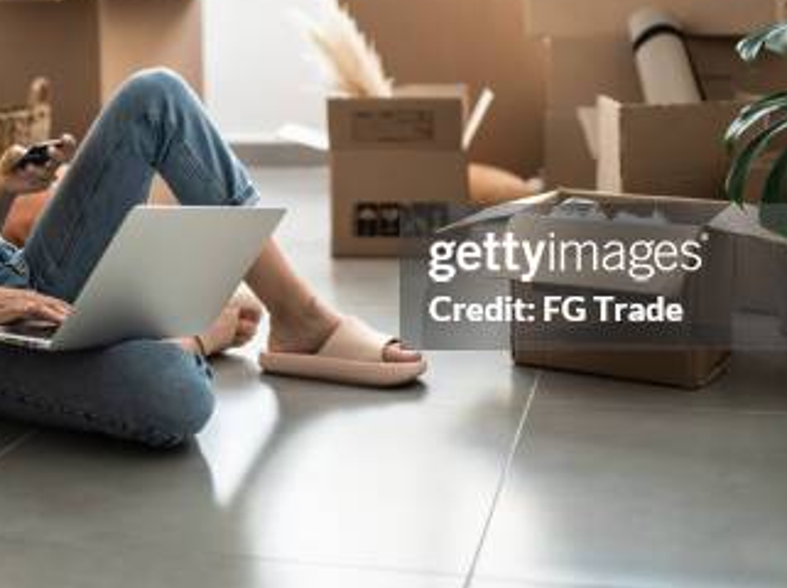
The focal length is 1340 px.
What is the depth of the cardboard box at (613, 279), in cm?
195.4
